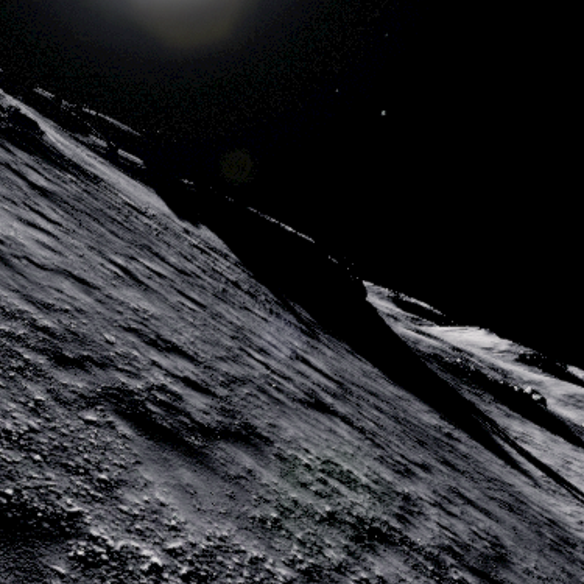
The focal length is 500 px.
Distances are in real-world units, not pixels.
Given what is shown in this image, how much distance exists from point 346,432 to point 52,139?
19.6 meters

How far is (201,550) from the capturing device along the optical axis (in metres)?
4.70

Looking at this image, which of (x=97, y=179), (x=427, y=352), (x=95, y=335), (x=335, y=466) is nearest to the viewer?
(x=95, y=335)

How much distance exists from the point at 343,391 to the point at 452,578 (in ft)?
22.2

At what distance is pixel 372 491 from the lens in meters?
8.85

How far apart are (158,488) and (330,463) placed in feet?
14.0

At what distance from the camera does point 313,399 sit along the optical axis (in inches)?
458

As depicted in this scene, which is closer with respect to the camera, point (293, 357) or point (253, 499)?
point (253, 499)

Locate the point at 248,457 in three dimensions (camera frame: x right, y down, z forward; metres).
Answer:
(-0.62, 2.19, 6.95)

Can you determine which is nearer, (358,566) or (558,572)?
(358,566)

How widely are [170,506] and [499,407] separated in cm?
5004

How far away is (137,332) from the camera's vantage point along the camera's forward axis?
835cm

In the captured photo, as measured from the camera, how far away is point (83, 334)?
697 centimetres

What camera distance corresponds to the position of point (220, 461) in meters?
6.34

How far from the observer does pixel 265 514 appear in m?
5.96

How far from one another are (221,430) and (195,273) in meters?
9.68

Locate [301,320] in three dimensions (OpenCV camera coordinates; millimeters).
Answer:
(325, 1141, 21940)

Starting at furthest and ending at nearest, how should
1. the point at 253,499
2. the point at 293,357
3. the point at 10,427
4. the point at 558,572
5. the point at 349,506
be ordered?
the point at 293,357 → the point at 558,572 → the point at 349,506 → the point at 253,499 → the point at 10,427

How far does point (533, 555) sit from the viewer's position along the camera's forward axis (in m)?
11.7

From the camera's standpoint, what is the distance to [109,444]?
5.16 meters

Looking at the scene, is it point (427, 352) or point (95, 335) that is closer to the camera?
point (95, 335)

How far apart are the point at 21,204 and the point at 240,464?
789cm

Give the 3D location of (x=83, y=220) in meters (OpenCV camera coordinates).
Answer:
(-5.65, -1.94, 12.92)
